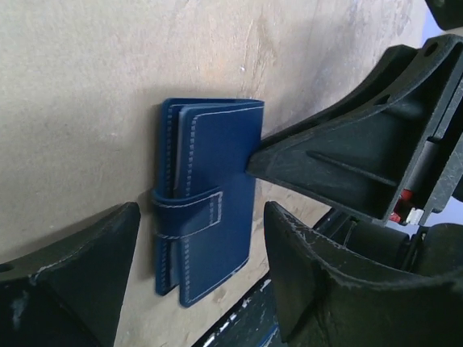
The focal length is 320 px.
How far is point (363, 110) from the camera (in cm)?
16.6
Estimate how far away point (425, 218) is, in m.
0.17
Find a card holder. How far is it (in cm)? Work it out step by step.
Pixel: (210, 170)
Edge pixels: (194, 303), (213, 99)
Apparent span = √((213 - 194)² + (303 - 99)²) = 205 px
Real span ≈ 11.0 cm
Depth = focal length × real span / apparent span = 320 × 11.0 / 205 = 17.2 cm
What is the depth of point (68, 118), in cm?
12.2
